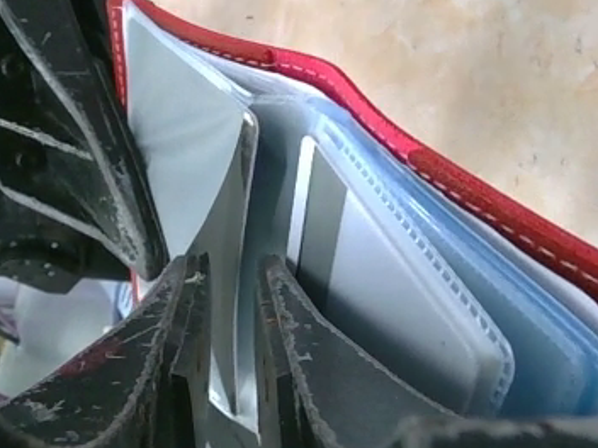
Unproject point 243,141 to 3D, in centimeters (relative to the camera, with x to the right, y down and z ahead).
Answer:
(-1.1, -1.6, 14.0)

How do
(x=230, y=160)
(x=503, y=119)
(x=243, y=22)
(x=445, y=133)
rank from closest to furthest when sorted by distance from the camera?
(x=230, y=160), (x=503, y=119), (x=445, y=133), (x=243, y=22)

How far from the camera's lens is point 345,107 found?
13.0 cm

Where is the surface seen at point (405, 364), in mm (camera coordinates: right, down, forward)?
(16, 22, 117)

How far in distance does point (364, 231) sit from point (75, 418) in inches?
2.52

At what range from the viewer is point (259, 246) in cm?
15.0

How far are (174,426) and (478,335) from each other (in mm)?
44

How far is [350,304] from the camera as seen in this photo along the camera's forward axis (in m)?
0.128

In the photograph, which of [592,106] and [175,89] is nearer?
[175,89]

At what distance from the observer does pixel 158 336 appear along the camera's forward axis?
9.8 centimetres

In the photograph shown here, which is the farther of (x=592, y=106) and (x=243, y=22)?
(x=243, y=22)

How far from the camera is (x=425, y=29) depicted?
361mm

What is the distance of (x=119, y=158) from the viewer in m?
0.180

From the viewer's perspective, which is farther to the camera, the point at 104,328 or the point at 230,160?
the point at 104,328

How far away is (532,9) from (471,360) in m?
0.245

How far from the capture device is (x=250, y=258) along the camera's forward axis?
6.02 inches

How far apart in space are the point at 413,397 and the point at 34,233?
419 mm

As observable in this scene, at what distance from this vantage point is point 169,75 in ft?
0.521

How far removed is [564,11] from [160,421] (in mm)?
266

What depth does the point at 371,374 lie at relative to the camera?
89 millimetres

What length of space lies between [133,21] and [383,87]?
0.234 m

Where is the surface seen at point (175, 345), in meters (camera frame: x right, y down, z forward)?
(-0.017, 0.017, 0.103)

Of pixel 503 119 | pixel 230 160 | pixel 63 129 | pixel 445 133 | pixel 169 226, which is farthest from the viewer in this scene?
pixel 445 133
